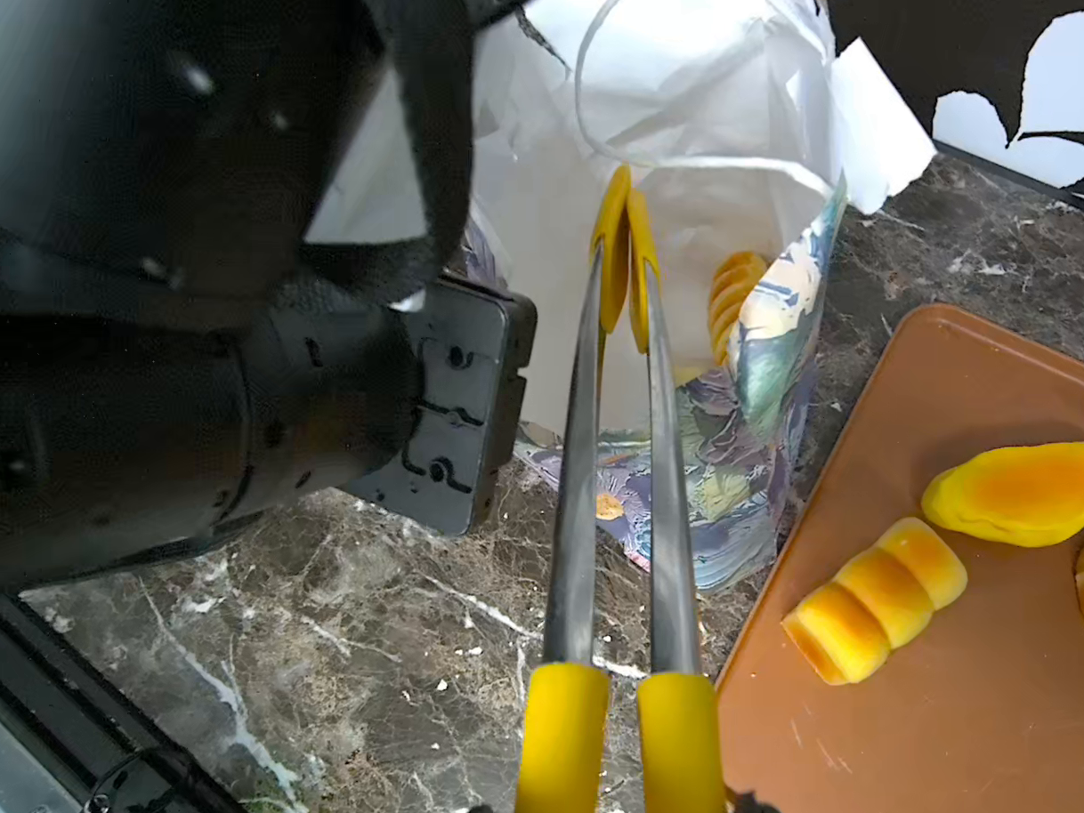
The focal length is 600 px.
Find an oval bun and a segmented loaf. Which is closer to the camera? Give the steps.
Oval bun: pixel (1030, 493), depth ≈ 37.9 cm
Segmented loaf: pixel (877, 599), depth ≈ 33.5 cm
Compare the depths: 33.5 < 37.9
Answer: segmented loaf
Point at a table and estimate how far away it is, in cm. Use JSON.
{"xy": [369, 604], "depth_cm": 43.0}
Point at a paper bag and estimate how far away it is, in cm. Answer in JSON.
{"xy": [739, 419], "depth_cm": 21.7}
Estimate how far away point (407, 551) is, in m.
0.439
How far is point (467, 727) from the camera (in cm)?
40.2
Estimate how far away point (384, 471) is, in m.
0.180
